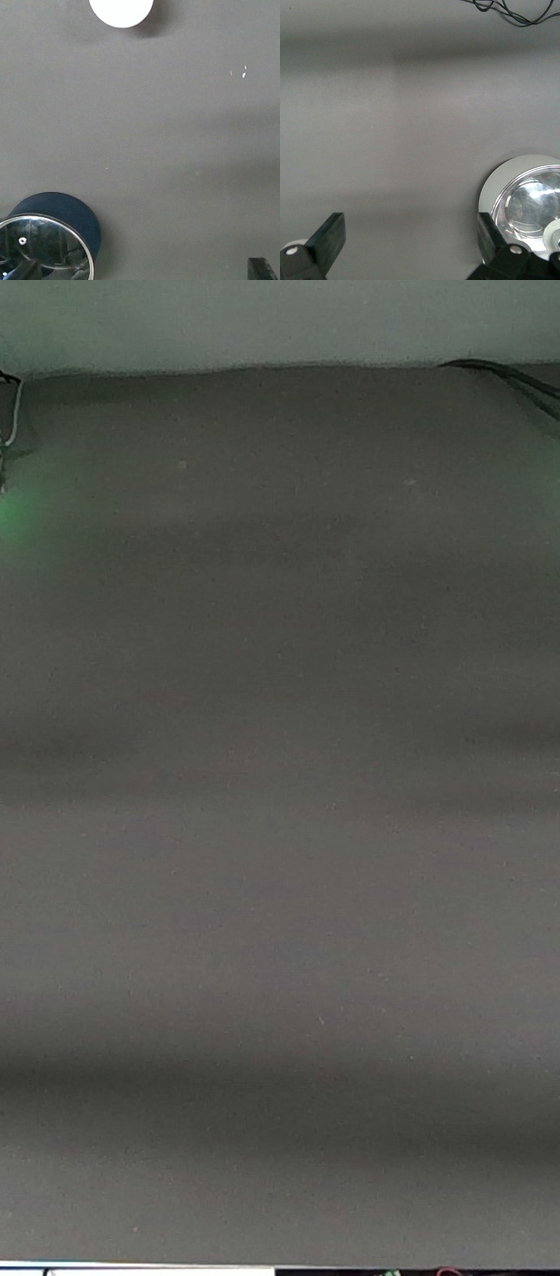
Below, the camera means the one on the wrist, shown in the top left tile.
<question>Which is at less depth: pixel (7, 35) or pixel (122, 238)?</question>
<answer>pixel (7, 35)</answer>
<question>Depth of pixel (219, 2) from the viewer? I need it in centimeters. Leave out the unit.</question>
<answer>47.8</answer>
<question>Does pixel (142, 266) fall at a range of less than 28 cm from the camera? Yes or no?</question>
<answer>No.</answer>
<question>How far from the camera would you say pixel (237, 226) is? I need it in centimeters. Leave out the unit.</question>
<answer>57.7</answer>
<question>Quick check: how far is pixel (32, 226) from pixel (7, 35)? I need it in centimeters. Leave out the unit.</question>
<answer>27.8</answer>
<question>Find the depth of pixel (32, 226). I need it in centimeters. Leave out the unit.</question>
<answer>52.9</answer>
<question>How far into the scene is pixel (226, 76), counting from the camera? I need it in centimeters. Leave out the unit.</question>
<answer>50.6</answer>
